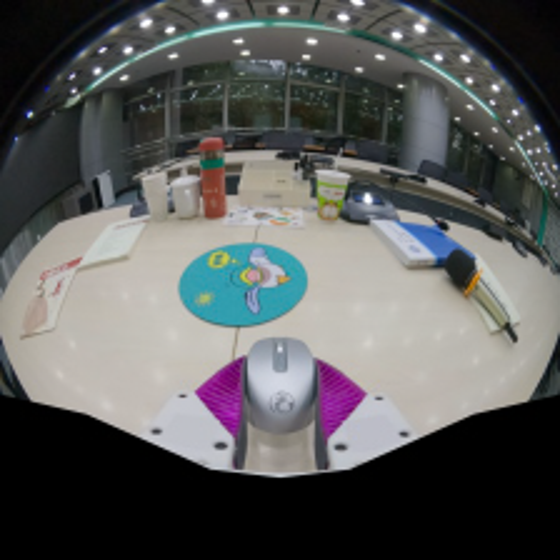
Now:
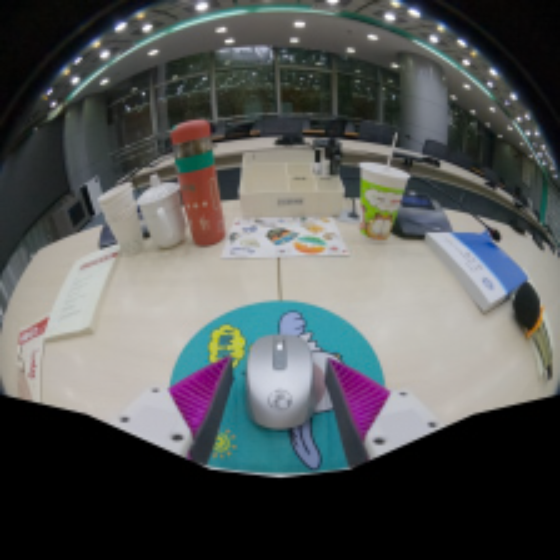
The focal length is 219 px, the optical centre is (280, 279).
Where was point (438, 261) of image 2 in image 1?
[375, 237]
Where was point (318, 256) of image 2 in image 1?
[283, 227]
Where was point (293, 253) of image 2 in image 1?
[268, 224]
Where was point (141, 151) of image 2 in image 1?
[151, 152]
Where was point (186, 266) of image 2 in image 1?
[198, 227]
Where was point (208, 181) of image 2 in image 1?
[220, 176]
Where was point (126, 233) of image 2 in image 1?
[157, 206]
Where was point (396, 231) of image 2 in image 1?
[343, 216]
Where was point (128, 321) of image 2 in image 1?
[157, 251]
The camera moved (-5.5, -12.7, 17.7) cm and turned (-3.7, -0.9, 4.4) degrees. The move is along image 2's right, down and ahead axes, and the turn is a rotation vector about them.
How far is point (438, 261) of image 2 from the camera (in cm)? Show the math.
Same point in image 1: (375, 237)
Lens distortion: too large to triangulate
Depth by eye ≈ 33.2 cm
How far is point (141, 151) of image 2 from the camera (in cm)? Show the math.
Same point in image 1: (151, 152)
Lens distortion: too large to triangulate
Depth by eye ≈ 345.3 cm
